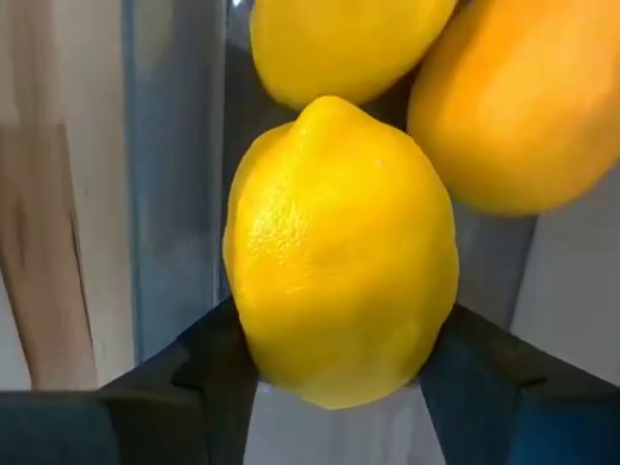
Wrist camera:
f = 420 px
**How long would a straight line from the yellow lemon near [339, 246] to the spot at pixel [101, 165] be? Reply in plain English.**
I'd say 10.3 cm.

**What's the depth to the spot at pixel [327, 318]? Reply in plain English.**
Around 7.8 cm.

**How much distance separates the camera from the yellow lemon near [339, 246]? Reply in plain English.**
Close to 7.4 cm.

